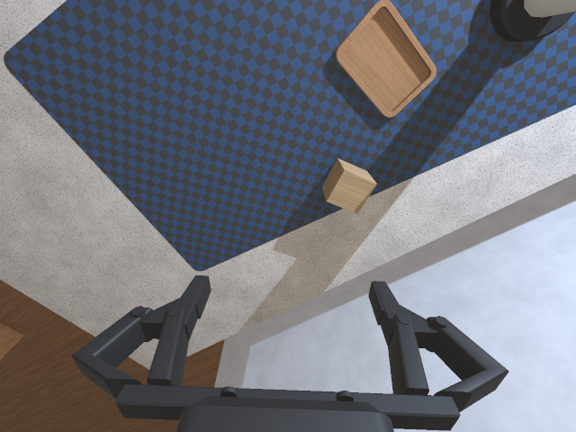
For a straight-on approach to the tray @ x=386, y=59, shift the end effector 11.1 centimetres right and 10.7 centimetres up.
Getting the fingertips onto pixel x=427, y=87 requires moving 17.0 centimetres right, 7.6 centimetres up and 27.8 centimetres forward.
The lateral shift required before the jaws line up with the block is 7.4 centimetres right.
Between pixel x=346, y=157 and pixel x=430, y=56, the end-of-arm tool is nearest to pixel x=346, y=157.
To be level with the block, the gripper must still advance 22.5 centimetres.
